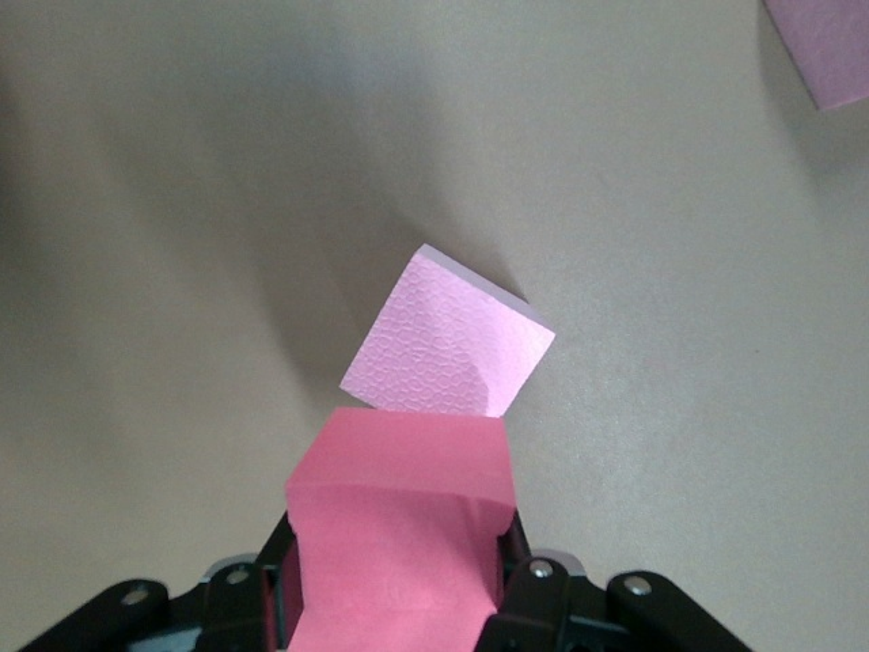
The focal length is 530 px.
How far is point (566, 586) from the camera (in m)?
0.110
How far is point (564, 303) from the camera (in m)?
0.249
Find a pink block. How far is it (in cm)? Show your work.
Location: (450, 351)
Edges: (379, 314), (514, 394)
Size in the image = sqrt((514 - 379)**2 + (394 - 314)**2) = 157 px
True size ~ 5.8 cm
Depth = focal length * true size / size in the image = 530 * 5.8 / 157 = 19.6 cm
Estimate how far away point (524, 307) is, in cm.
21.8
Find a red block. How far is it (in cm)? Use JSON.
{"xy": [399, 523], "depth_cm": 13.0}
